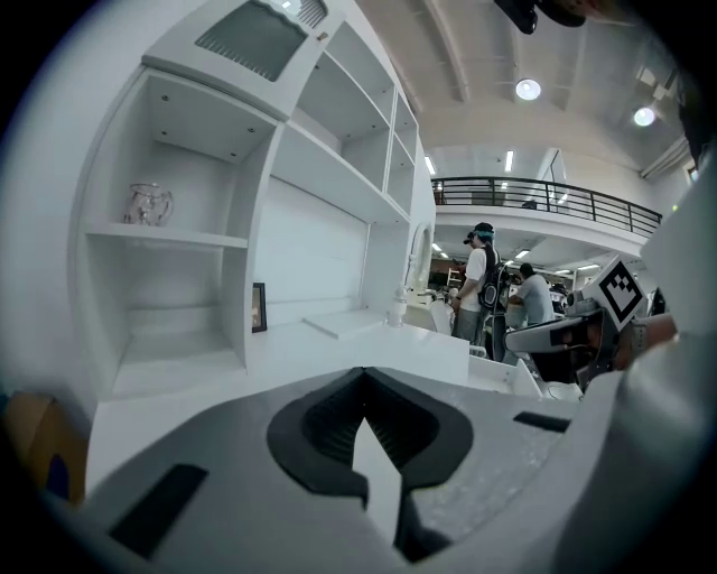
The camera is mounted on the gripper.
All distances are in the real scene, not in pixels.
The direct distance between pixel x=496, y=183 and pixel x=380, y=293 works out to 459.8 centimetres.
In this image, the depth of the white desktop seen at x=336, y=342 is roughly 51.3 centimetres.
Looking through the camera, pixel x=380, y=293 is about 91.0 centimetres away.
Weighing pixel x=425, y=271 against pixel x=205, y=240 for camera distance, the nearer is pixel x=205, y=240.
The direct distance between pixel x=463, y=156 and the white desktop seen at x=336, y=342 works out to 533.1 centimetres.
